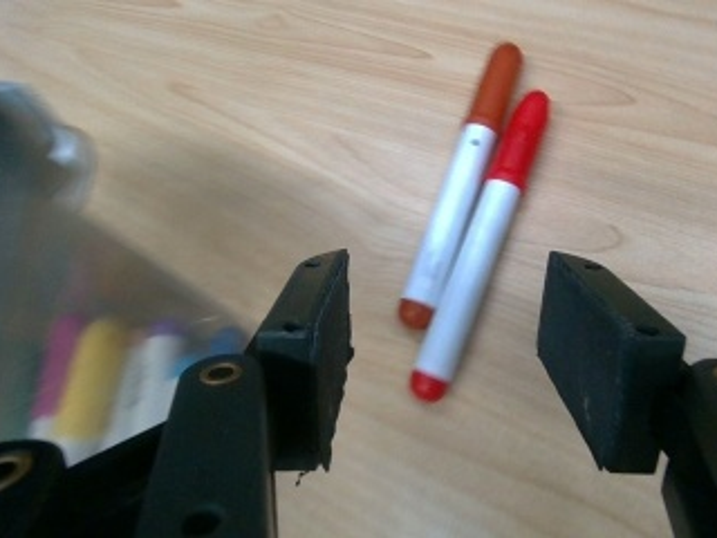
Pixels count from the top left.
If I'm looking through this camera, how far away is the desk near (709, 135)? Approximately 0.185 m
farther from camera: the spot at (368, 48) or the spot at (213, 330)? The spot at (368, 48)
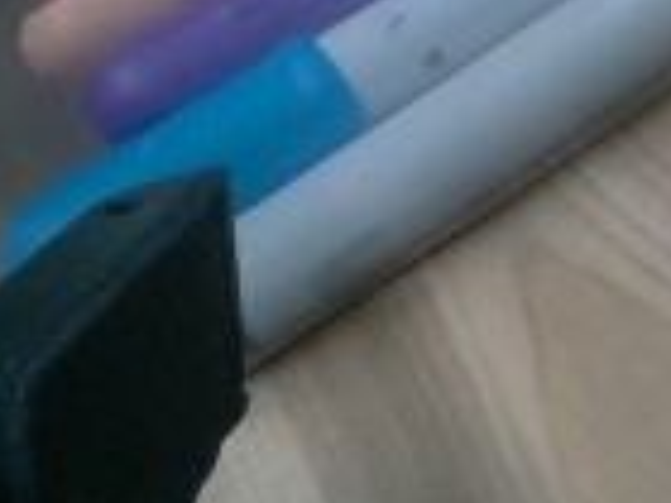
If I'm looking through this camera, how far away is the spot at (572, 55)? Approximately 0.130 m
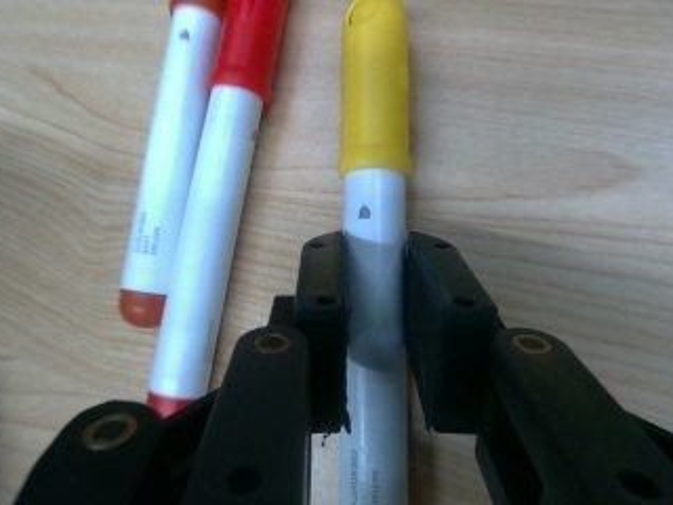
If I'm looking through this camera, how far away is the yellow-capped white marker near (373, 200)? Approximately 0.093 m
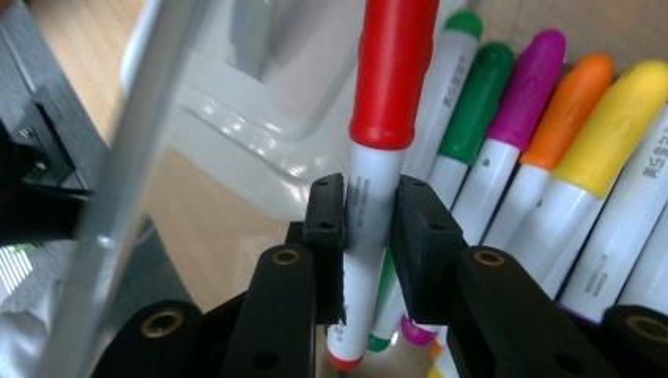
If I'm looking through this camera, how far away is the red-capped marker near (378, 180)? Approximately 0.091 m
